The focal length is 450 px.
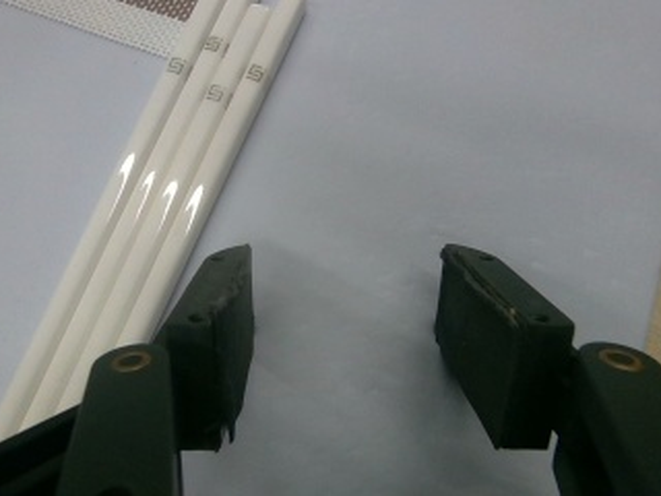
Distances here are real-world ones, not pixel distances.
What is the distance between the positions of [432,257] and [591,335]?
4.1cm

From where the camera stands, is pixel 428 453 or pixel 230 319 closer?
pixel 230 319

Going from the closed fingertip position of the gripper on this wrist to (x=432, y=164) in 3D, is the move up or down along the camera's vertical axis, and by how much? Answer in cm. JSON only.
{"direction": "up", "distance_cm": 2.9}

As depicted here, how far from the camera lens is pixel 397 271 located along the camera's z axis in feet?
0.374

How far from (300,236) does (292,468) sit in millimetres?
55

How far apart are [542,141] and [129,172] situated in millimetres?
113

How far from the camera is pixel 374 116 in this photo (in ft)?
0.422

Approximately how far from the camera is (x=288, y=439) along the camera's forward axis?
10.0 cm

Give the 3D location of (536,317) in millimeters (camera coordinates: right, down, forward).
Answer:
(30, 10, 67)

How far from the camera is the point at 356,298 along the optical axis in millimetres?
111

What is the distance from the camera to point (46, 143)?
123mm

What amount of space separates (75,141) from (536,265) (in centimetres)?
12.9

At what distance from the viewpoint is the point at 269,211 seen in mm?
118

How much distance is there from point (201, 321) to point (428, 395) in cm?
6.1

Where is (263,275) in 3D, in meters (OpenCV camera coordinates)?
(-0.017, 0.007, 0.113)

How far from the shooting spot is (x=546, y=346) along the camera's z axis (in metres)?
0.067

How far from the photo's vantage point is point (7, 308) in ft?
0.354

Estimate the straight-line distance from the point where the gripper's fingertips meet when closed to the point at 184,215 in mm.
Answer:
42

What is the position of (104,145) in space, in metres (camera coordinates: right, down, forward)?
(-0.064, -0.029, 0.123)

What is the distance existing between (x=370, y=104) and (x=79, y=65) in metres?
0.089

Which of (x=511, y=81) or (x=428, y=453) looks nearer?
(x=428, y=453)

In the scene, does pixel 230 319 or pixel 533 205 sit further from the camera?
pixel 533 205

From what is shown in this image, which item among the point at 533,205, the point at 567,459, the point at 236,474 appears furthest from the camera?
the point at 533,205

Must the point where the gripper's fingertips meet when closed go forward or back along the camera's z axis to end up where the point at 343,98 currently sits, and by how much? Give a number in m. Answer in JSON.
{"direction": "forward", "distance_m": 0.018}

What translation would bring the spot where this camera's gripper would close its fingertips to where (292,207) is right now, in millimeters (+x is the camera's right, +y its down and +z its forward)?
(-13, -17, 6)

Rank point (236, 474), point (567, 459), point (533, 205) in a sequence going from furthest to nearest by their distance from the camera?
1. point (533, 205)
2. point (236, 474)
3. point (567, 459)

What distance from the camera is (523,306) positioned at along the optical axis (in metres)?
0.070
